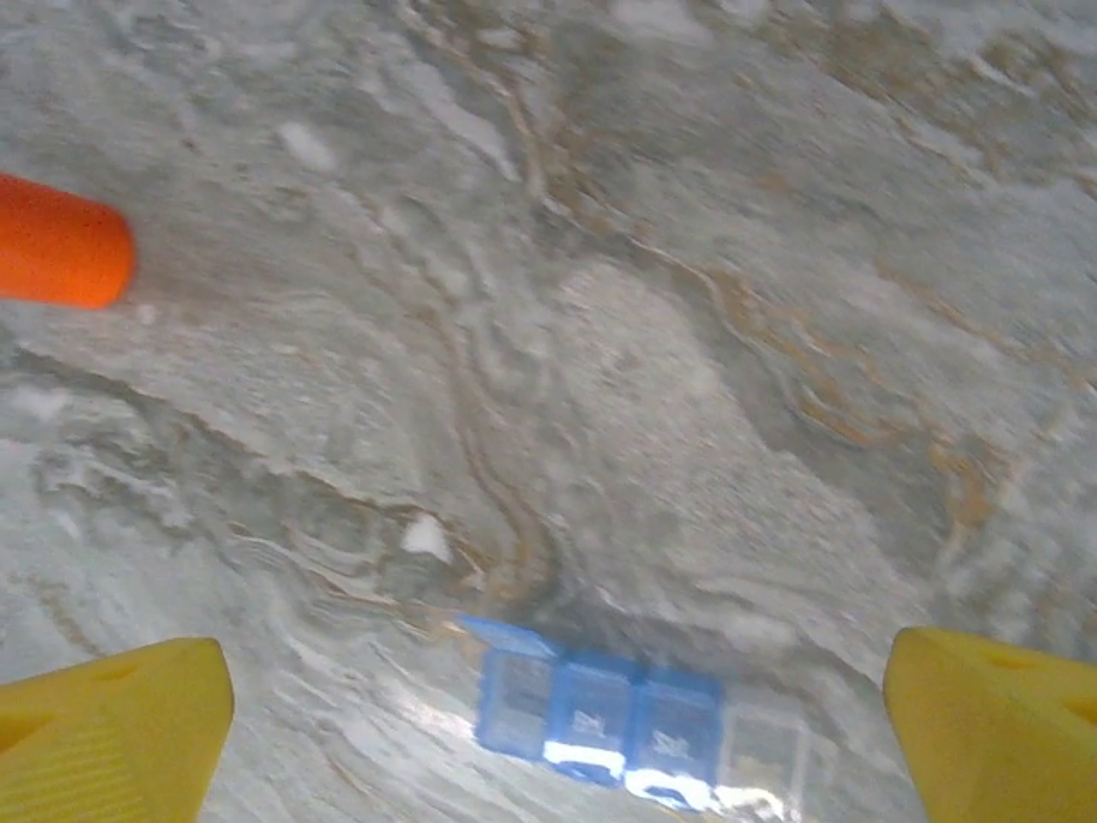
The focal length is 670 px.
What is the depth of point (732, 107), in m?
0.240
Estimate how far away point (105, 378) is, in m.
0.327
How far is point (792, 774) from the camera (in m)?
0.213
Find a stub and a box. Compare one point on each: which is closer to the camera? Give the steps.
Stub: at (62, 244), depth ≈ 28.8 cm
Box: at (623, 719), depth ≈ 22.9 cm
Comparison: 22.9 < 28.8
Closer: box
